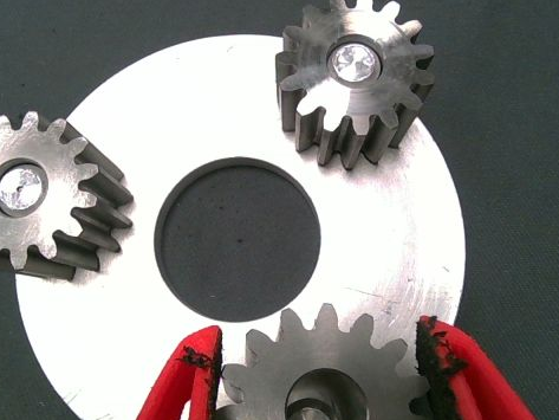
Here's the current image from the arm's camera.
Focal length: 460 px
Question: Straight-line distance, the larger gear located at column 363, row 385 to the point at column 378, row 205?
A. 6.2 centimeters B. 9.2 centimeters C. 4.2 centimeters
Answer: A.

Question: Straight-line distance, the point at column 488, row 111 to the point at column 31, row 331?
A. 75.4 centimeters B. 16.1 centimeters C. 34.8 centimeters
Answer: B.

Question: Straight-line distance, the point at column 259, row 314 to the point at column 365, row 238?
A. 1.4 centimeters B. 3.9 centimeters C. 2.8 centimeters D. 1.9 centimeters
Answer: B.

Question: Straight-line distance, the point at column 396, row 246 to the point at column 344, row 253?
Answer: 1.6 centimeters

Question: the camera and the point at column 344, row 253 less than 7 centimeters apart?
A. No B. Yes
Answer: A.

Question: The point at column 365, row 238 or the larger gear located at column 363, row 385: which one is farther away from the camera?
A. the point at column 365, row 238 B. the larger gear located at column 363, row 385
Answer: A.

